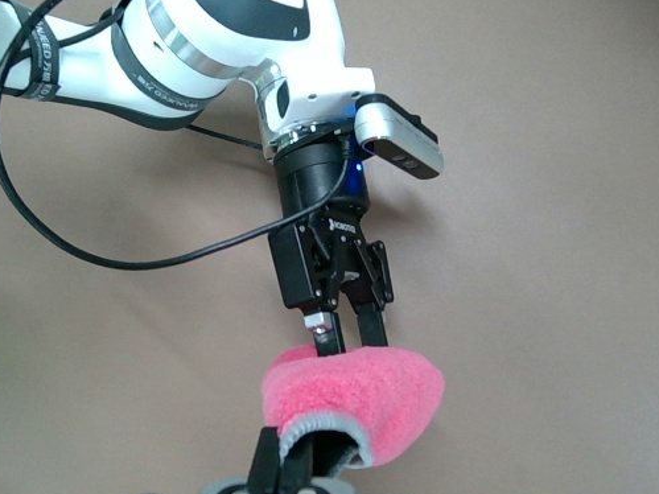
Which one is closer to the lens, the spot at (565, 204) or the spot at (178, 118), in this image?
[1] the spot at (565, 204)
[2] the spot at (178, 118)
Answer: 2
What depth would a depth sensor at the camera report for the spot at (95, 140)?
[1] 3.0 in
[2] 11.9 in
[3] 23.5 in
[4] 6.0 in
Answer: 3
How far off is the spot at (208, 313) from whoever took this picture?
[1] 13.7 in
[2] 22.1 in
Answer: 2
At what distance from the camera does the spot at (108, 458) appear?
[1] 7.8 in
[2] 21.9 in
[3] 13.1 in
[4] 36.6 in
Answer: 2
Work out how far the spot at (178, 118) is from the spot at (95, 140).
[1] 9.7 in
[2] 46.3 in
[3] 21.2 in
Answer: 1
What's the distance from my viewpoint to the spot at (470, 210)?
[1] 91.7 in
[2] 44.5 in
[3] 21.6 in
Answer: 3
